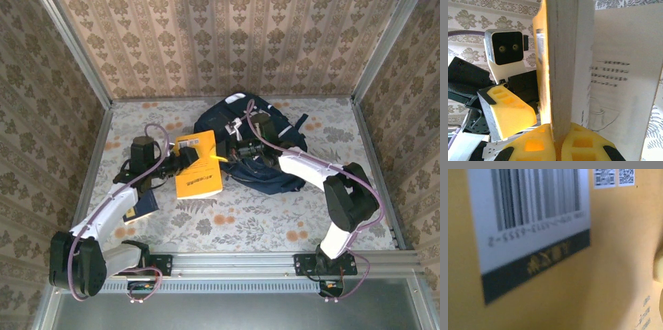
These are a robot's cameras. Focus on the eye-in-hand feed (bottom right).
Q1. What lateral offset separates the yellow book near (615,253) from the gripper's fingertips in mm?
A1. right by 10

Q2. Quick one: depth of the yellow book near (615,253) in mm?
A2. 81

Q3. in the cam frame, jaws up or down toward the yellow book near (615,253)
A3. up

